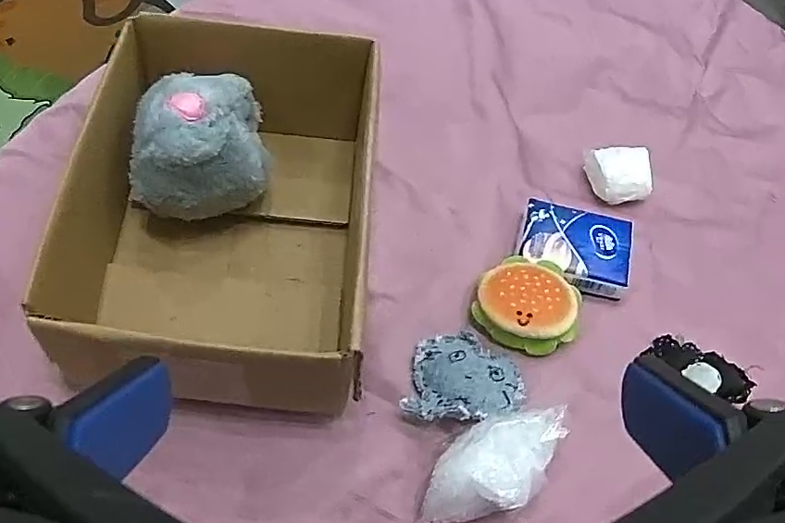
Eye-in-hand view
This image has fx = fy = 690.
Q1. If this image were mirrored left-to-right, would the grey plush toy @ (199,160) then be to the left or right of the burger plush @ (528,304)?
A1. Right.

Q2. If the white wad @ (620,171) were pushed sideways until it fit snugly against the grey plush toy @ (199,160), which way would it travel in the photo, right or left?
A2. Left.

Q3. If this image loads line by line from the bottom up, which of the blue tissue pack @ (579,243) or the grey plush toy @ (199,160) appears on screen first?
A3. The blue tissue pack.

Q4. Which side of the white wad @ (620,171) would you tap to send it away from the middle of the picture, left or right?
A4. Left.

